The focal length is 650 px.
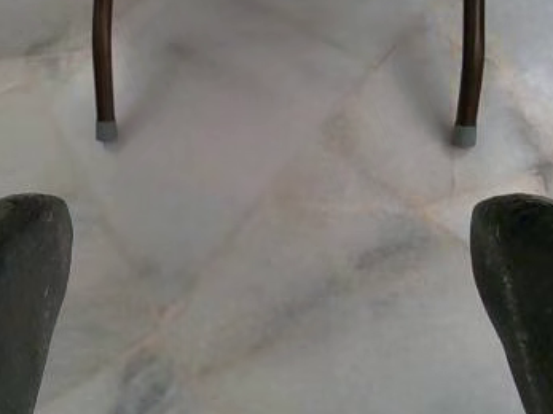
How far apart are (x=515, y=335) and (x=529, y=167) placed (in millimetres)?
683

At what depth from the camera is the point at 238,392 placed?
0.680 m

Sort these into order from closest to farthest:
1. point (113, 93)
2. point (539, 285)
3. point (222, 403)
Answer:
point (539, 285), point (222, 403), point (113, 93)

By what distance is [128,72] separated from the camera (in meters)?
0.784

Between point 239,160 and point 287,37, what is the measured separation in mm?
168

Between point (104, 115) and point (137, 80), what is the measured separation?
0.249 feet

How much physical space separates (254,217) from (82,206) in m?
0.200

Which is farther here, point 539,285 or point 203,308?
point 203,308

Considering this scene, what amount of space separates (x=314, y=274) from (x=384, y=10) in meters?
0.333

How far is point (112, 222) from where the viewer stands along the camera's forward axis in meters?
0.732

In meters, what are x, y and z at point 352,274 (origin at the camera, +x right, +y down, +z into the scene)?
(0.080, 0.072, 0.704)

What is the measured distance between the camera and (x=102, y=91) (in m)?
0.713

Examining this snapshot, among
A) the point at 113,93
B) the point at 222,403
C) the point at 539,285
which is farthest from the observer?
the point at 113,93

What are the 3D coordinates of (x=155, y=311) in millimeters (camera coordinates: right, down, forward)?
(-131, 113, 704)

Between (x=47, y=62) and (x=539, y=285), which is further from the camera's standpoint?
(x=47, y=62)

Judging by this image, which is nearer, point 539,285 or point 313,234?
point 539,285

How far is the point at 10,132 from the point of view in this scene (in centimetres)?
77.1

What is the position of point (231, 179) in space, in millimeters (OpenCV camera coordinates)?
(-51, -31, 738)

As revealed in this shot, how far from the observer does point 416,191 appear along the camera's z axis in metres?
0.725

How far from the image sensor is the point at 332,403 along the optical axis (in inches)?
26.52

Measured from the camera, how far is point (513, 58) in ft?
2.495

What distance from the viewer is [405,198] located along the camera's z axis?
0.723 meters

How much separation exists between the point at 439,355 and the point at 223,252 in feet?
0.805
